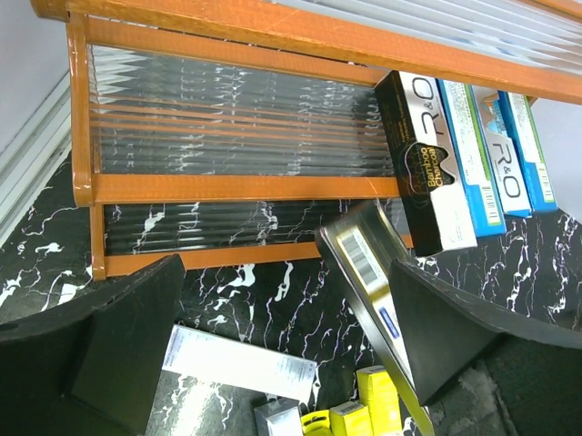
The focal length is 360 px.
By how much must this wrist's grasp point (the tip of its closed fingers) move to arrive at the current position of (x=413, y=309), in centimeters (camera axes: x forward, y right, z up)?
(-2.8, 4.4, -1.1)

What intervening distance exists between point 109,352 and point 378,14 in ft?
0.702

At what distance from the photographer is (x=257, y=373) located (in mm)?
378

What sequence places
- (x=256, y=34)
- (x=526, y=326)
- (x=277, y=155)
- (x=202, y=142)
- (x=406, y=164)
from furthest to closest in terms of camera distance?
(x=277, y=155) > (x=202, y=142) > (x=406, y=164) > (x=256, y=34) > (x=526, y=326)

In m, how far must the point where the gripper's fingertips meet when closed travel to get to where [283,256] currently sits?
0.291

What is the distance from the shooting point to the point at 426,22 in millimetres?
224

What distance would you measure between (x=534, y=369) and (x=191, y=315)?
0.381 m

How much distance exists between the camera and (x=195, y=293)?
1.337 ft

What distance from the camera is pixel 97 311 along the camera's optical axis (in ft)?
0.279

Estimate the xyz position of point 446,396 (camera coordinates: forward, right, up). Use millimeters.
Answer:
(96, 42, -48)

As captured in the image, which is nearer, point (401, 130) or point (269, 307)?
point (401, 130)

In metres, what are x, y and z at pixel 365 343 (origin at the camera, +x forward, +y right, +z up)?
(0.485, 0.100, -0.168)

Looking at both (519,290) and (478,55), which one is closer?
(478,55)

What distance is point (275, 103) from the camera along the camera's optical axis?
0.505 m

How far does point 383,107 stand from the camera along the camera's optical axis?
365mm

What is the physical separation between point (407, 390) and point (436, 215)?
151 millimetres

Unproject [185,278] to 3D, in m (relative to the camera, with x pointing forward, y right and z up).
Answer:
(0.414, -0.125, -0.067)

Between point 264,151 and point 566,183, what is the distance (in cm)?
61.7

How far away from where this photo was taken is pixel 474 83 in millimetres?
232

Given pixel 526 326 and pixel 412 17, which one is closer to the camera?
pixel 526 326

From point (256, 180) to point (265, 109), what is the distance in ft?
0.777

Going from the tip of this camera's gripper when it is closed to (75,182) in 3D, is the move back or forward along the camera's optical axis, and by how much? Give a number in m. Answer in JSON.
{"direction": "forward", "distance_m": 0.076}

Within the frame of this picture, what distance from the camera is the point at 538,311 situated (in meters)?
0.654

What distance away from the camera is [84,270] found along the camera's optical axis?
366mm

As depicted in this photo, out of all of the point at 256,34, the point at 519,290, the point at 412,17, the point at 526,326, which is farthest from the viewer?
the point at 519,290

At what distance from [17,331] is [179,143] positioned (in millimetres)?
394

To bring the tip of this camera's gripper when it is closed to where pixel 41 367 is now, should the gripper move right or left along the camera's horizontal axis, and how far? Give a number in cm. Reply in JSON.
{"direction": "left", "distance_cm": 4.4}
